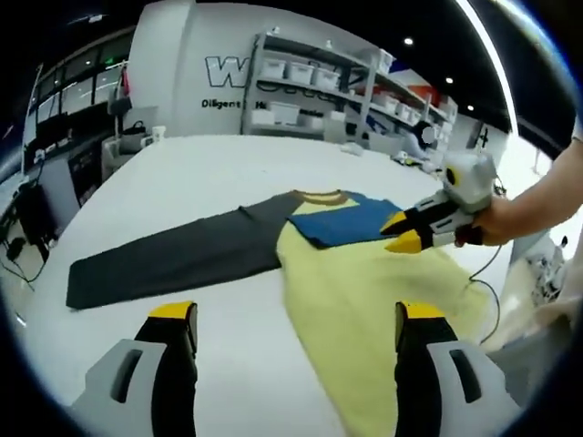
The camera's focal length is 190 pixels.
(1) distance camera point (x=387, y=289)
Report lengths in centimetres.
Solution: The camera is 23.0 centimetres from point (x=387, y=289).
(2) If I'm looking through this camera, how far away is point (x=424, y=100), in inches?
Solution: Its depth is about 96.7 inches.
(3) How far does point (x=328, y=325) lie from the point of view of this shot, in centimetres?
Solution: 17.7 centimetres or so.
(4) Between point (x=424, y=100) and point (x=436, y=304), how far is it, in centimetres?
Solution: The distance is about 384.4 centimetres.
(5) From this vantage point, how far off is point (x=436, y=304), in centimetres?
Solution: 20.7 centimetres.
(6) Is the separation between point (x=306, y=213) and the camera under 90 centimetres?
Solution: yes
